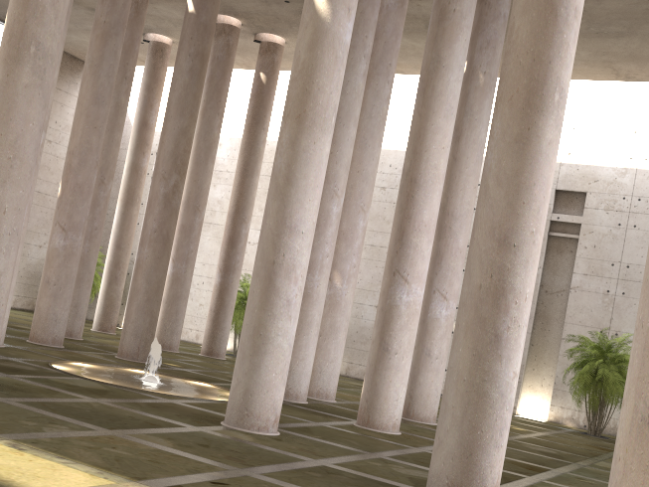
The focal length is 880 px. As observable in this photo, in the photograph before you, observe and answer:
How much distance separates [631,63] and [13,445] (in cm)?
2174

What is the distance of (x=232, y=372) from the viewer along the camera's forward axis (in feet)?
76.0

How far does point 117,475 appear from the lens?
7.99 m

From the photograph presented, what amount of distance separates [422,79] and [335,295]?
5720 millimetres

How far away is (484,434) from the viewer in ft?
31.8

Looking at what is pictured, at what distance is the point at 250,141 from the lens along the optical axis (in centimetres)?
2822

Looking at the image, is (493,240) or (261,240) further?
(261,240)

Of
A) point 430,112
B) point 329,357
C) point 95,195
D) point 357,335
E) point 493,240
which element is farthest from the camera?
point 357,335

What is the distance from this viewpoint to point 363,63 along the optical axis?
746 inches

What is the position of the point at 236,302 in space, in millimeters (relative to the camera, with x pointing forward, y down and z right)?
(30277, 2044, -3058)

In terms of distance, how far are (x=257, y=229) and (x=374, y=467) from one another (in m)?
22.6

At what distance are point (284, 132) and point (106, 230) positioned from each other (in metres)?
25.3

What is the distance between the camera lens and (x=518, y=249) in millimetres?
9895

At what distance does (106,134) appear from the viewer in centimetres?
2454

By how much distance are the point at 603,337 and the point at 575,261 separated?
2.52m

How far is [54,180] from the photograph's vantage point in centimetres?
3550

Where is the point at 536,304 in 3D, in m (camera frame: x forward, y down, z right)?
(28.75, 1.98, 6.82)

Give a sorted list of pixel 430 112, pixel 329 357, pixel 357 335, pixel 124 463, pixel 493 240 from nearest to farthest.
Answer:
pixel 124 463 → pixel 493 240 → pixel 430 112 → pixel 329 357 → pixel 357 335

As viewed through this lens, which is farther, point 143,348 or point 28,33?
point 143,348

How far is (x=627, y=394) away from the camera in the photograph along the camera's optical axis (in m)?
6.74

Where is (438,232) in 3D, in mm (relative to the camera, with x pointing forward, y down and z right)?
(19572, -246, 2510)

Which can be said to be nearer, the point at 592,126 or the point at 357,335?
the point at 592,126

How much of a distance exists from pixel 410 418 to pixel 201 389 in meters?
4.78
